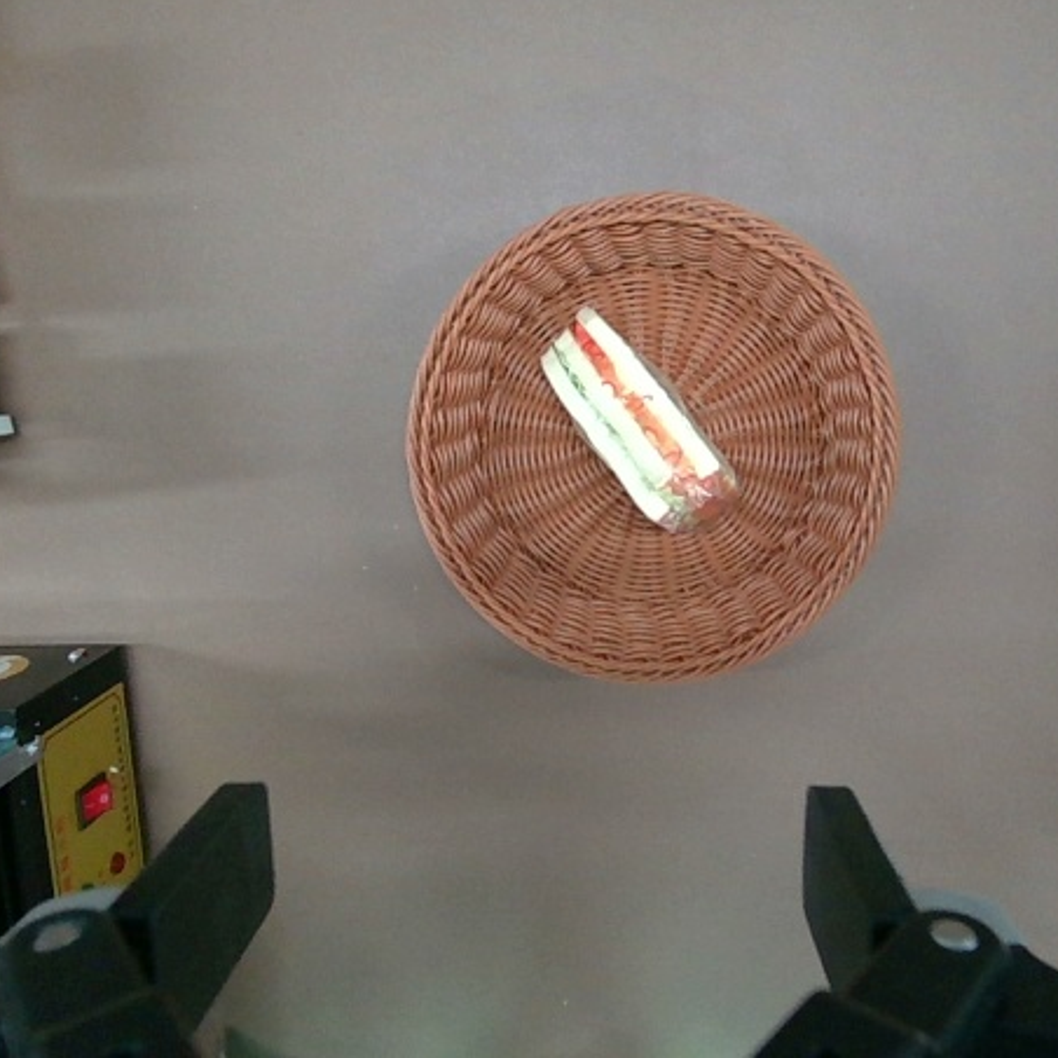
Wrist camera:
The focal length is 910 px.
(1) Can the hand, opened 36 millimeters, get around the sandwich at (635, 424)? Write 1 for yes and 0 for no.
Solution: 0
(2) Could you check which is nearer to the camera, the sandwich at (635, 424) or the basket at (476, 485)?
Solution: sandwich
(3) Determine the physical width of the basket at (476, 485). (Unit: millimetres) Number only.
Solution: 295
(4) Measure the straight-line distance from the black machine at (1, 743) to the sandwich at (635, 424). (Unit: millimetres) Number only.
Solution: 397
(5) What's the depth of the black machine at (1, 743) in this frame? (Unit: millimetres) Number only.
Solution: 506
